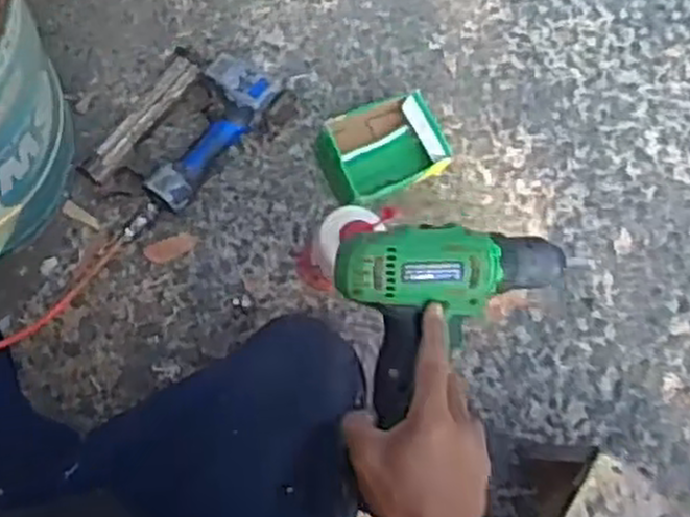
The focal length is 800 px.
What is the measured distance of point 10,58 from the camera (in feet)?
2.018

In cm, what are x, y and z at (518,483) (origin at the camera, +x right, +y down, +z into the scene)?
(17.3, 23.0, 96.1)

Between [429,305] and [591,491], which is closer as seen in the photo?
[429,305]

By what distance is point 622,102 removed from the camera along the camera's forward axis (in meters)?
1.117

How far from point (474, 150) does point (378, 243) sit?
0.468 meters

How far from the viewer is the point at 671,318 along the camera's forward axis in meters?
1.057

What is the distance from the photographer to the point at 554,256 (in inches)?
26.55

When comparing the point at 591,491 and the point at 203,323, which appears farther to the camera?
the point at 203,323

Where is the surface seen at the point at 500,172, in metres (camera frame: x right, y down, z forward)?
(0.187, -0.112, 1.057)

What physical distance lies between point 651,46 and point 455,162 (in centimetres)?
33.2

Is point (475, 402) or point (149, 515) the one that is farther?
point (475, 402)

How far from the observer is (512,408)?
995 millimetres

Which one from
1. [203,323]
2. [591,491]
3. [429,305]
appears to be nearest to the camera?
[429,305]

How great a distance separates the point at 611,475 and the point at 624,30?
617mm

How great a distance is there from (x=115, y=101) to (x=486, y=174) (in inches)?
18.65

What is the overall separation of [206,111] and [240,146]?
6.5 centimetres

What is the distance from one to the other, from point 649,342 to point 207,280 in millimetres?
513

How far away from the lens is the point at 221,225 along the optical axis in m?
0.965

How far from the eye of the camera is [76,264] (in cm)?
92.4

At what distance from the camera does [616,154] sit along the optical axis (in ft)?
3.594

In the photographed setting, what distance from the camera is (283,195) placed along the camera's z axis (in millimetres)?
989

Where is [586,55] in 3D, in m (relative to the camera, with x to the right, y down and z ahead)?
(0.315, -0.276, 1.129)

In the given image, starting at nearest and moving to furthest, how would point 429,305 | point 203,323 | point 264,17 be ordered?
point 429,305, point 203,323, point 264,17
